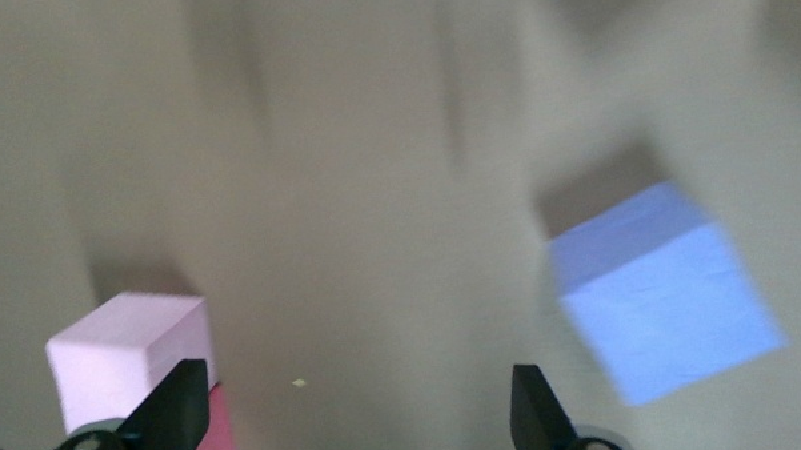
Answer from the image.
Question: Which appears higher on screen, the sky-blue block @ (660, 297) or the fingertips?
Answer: The sky-blue block @ (660, 297).

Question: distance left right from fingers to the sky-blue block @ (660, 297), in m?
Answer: Right: 0.113 meters.

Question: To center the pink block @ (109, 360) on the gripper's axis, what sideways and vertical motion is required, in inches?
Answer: Left: 5.4 inches and down: 1.3 inches.

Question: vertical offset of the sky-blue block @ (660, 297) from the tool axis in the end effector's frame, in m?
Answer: Up: 0.020 meters.

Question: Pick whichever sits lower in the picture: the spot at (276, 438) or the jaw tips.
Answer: The spot at (276, 438).

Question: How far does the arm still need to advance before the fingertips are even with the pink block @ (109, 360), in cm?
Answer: ~10.0 centimeters.

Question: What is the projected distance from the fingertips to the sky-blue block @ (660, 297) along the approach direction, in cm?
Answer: ~3.5 centimeters.

